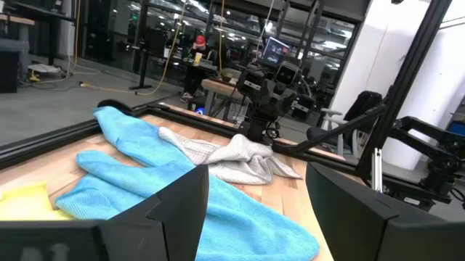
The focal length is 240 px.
Could you estimate how far the bright blue towel near (248, 233) is from the fingertips of the gripper?
Something like 28.0 cm.
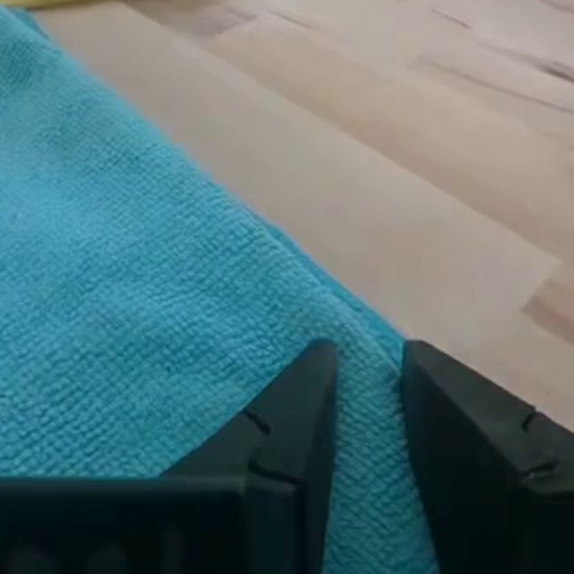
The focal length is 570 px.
Could you estimate how far the blue cloth near (35, 305) is from the fingertips of the gripper?
Something like 7.3 cm.
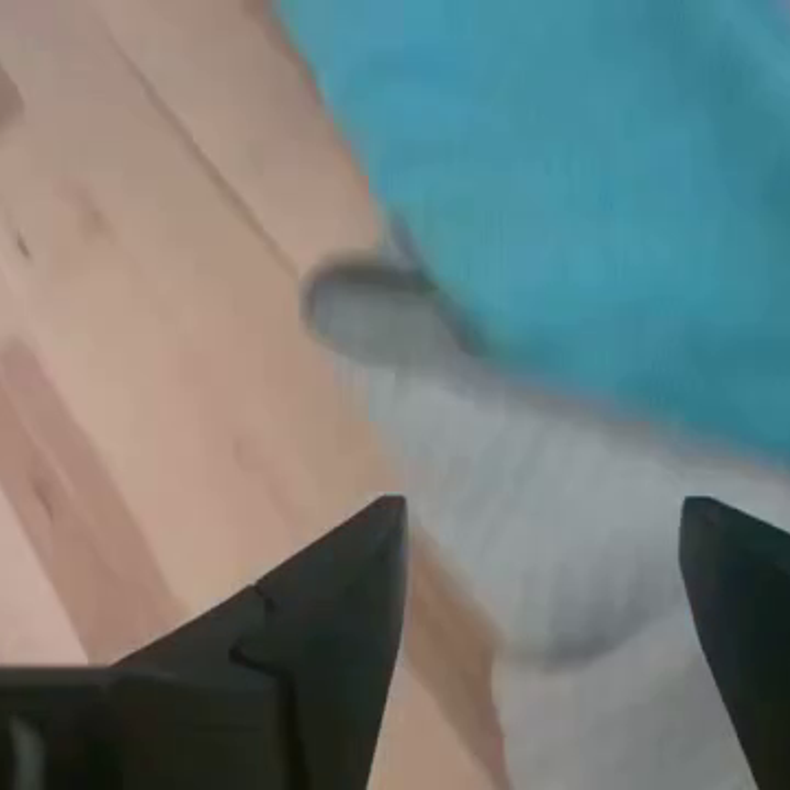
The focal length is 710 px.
Could you estimate how far the blue towel near (705, 255) is from the fingertips of the gripper?
Something like 9.1 cm.
